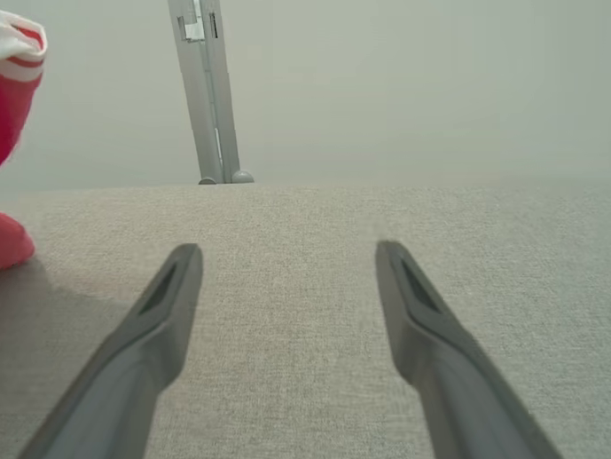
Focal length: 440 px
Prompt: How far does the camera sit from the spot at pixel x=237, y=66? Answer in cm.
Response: In this image, the depth of the spot at pixel x=237, y=66 is roughly 62.7 cm.

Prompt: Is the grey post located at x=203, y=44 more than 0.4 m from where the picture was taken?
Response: yes

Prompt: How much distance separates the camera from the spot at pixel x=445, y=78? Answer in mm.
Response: In camera coordinates, the spot at pixel x=445, y=78 has a depth of 650 mm.

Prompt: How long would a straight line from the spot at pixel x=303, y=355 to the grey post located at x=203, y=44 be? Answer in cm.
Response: A string stretched from the spot at pixel x=303, y=355 to the grey post located at x=203, y=44 would measure 51.4 cm.

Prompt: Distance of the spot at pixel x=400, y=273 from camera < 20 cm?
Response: yes

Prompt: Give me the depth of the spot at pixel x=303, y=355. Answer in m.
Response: The spot at pixel x=303, y=355 is at a depth of 0.246 m.

